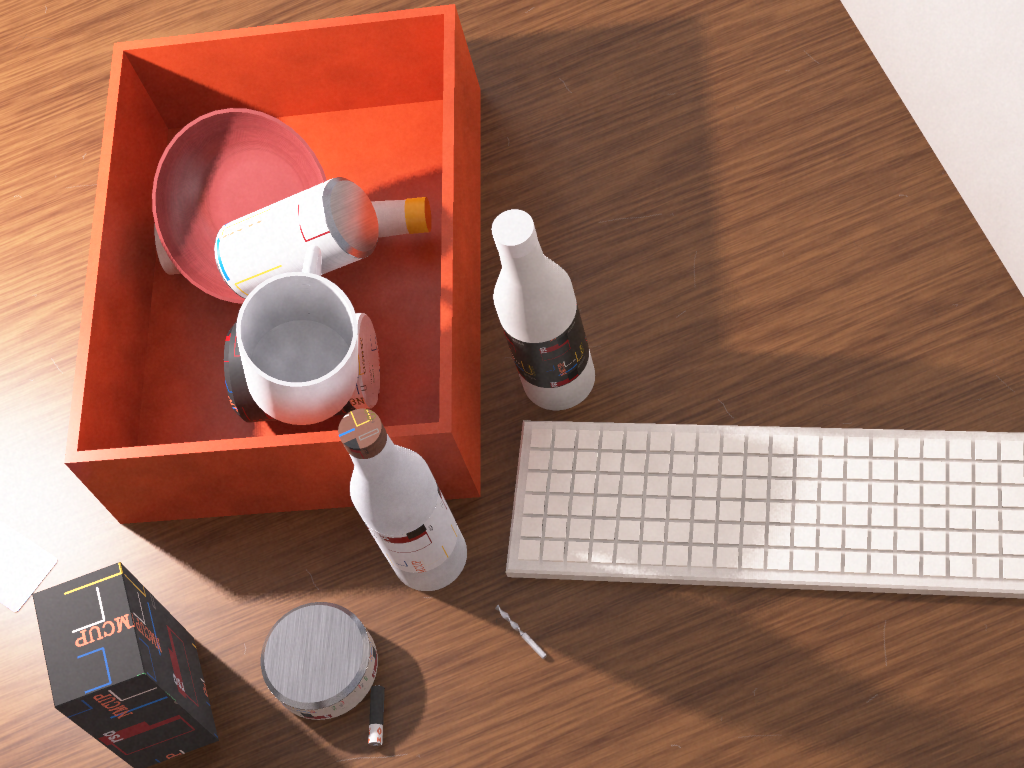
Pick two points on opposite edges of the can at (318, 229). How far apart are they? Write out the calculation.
Actual span ≈ 13.3 cm
Opposite edges: (219, 269), (373, 208)
Span in pixels = sqrt((373 - 219)^2 + (269 - 208)^2) = 166 px
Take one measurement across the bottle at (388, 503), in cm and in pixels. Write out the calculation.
Actual span ≈ 5.8 cm
Opposite edges: (362, 517), (434, 480)
Span in pixels = sqrt((434 - 362)^2 + (517 - 480)^2) = 81 px
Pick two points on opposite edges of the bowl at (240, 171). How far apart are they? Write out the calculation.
Actual span ≈ 15.2 cm
Opposite edges: (176, 266), (276, 119)
Span in pixels = sqrt((276 - 176)^2 + (266 - 119)^2) = 178 px
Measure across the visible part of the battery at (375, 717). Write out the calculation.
Actual span ≈ 4.5 cm
Opposite edges: (375, 746), (377, 686)
Span in pixels = sqrt((377 - 375)^2 + (746 - 686)^2) = 60 px
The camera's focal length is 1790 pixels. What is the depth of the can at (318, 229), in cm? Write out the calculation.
Distance from the camera = focal length * actual span / span in pixels = 1790 * 13.3 / 166 = 143.4 cm
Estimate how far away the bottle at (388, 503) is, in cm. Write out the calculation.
Distance from the camera = focal length * actual span / span in pixels = 1790 * 5.8 / 81 = 128.2 cm
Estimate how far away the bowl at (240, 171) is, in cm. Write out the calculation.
Distance from the camera = focal length * actual span / span in pixels = 1790 * 15.2 / 178 = 152.9 cm
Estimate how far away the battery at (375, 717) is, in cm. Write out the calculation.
Distance from the camera = focal length * actual span / span in pixels = 1790 * 4.5 / 60 = 134.2 cm
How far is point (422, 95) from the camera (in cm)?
159.8
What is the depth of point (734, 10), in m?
1.600
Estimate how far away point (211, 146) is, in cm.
148.2
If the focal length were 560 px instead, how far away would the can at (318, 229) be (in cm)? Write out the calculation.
Distance from the camera = focal length * actual span / span in pixels = 560 * 13.3 / 166 = 44.9 cm
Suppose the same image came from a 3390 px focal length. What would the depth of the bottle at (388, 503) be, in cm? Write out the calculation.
Distance from the camera = focal length * actual span / span in pixels = 3390 * 5.8 / 81 = 242.7 cm
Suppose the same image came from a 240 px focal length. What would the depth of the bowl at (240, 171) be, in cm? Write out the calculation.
Distance from the camera = focal length * actual span / span in pixels = 240 * 15.2 / 178 = 20.5 cm
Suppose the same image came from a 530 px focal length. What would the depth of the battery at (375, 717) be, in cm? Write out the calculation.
Distance from the camera = focal length * actual span / span in pixels = 530 * 4.5 / 60 = 39.8 cm
